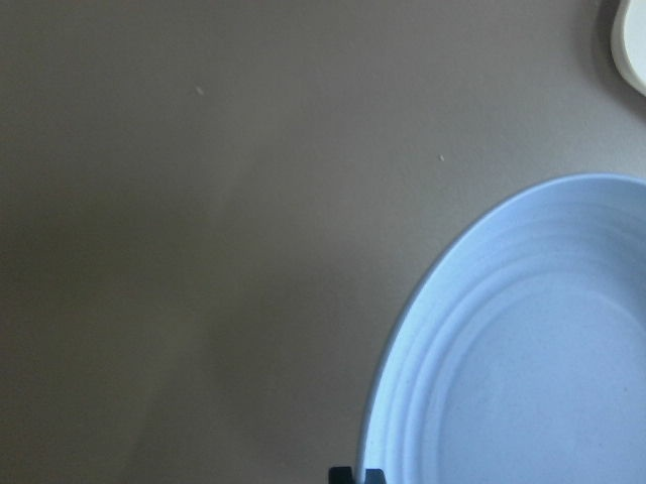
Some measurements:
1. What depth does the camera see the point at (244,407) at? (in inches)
8.7
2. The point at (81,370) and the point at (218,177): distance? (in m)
0.101
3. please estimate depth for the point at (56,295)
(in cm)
19.3
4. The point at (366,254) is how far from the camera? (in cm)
24.5
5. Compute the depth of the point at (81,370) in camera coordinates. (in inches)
7.7
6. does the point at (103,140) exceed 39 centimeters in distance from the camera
No.
